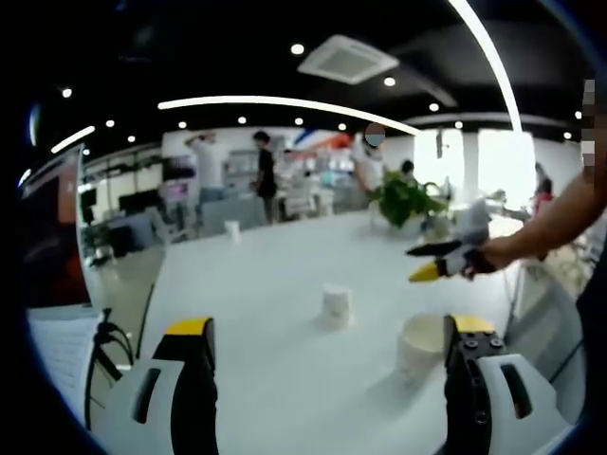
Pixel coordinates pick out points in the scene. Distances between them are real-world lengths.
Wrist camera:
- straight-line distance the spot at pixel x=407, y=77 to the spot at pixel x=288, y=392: 13 feet
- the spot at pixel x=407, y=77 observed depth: 8 feet
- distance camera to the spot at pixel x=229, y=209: 4 feet
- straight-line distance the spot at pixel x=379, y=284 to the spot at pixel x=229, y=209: 4 feet
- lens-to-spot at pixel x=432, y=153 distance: 15 feet
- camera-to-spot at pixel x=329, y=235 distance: 3 feet
